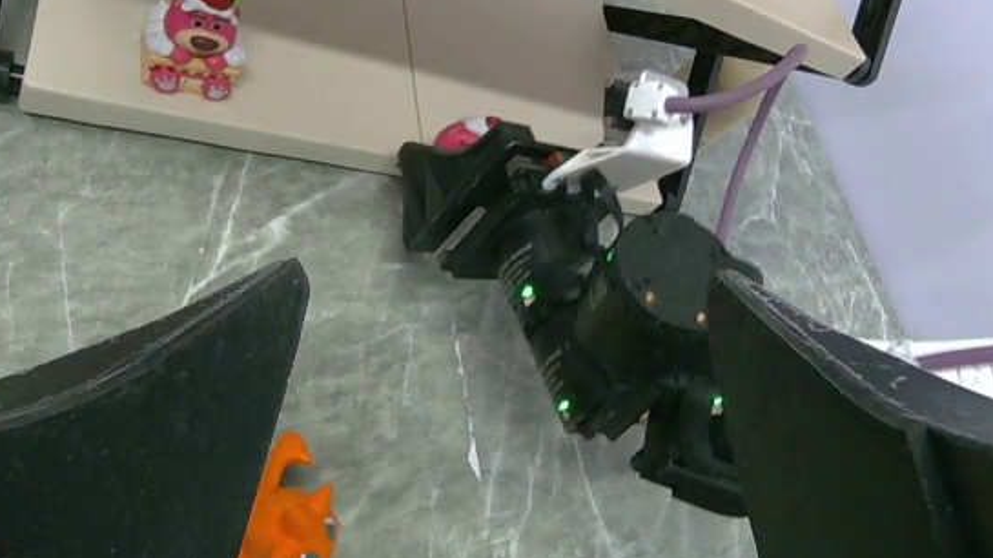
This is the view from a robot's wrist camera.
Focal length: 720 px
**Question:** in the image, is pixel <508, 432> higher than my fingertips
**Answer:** Nope

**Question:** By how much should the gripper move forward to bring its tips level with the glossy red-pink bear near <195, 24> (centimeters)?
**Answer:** 22.7

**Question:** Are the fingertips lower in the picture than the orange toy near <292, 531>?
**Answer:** Nope

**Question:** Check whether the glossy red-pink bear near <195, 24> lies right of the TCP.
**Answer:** Nope

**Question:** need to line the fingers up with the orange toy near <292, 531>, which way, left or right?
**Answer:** left

